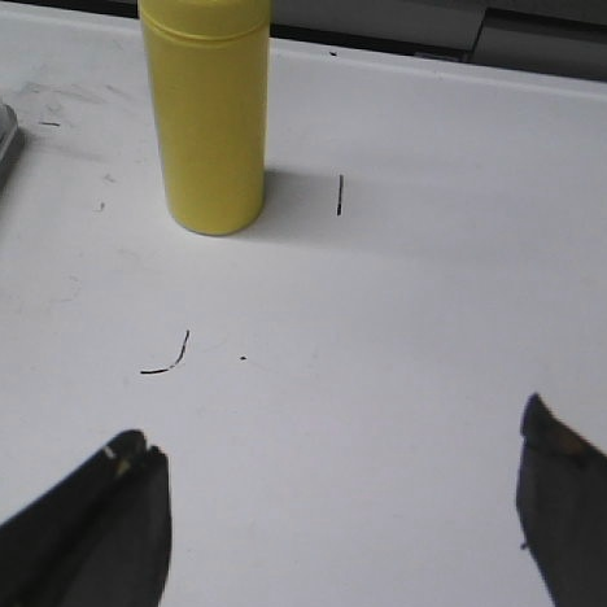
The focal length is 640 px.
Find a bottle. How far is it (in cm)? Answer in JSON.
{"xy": [208, 46], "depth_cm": 29.6}
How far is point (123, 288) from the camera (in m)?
0.384
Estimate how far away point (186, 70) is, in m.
0.307
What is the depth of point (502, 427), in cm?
36.1
